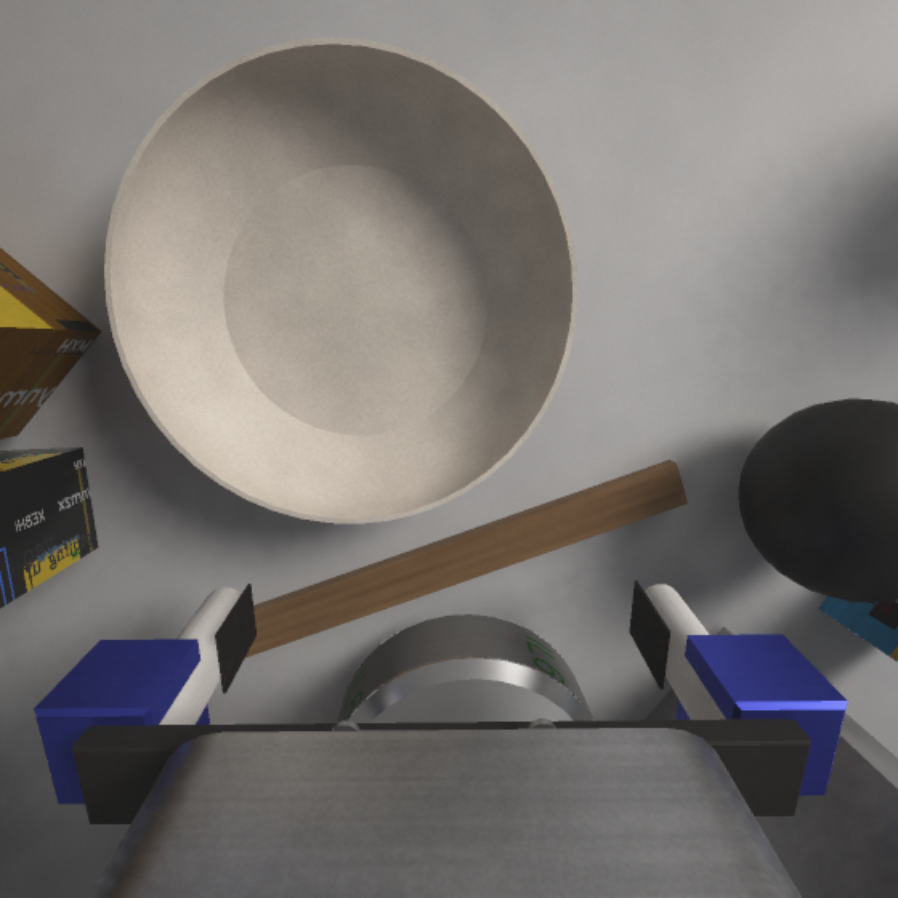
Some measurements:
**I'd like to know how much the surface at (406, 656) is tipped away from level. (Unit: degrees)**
90

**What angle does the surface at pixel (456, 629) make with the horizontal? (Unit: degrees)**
90

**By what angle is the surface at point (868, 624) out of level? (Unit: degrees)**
90

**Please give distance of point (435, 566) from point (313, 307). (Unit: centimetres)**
8.9

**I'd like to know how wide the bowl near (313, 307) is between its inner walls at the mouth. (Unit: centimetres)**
11.5

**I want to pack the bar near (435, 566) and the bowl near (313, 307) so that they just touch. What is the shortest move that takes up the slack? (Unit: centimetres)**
2.6

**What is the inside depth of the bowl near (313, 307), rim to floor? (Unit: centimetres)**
2.4

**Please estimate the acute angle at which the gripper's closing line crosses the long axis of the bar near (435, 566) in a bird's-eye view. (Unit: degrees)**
19

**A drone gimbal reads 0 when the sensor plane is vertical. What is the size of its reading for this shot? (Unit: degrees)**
79

